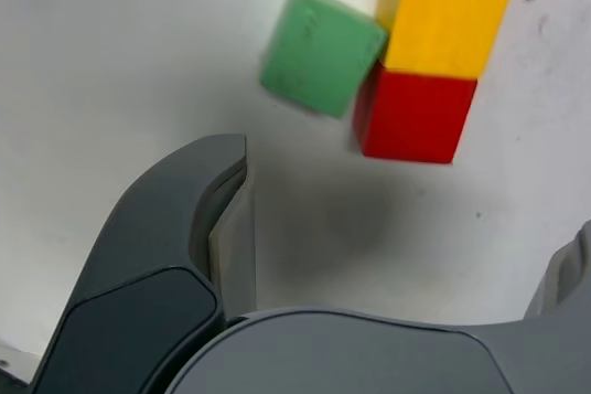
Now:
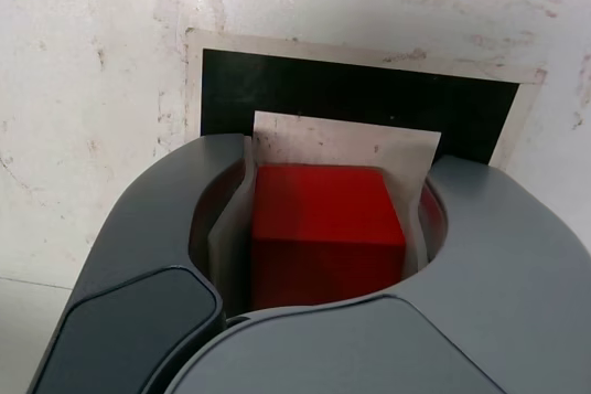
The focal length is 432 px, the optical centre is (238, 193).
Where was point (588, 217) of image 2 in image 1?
out of view
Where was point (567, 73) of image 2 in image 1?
out of view
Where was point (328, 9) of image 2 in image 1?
out of view
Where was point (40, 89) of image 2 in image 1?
out of view
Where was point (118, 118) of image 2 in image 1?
out of view
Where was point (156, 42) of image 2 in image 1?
out of view
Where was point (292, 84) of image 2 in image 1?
out of view
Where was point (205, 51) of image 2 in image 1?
out of view
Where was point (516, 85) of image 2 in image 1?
out of view
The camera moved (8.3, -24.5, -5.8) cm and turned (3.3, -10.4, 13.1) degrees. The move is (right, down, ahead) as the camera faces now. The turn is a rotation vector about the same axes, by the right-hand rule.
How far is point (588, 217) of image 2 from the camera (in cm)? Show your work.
Same point in image 1: out of view, so can't triangulate
Estimated depth: about 14.7 cm
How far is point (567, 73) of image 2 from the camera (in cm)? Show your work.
Same point in image 1: out of view, so can't triangulate
Estimated depth: about 12.5 cm
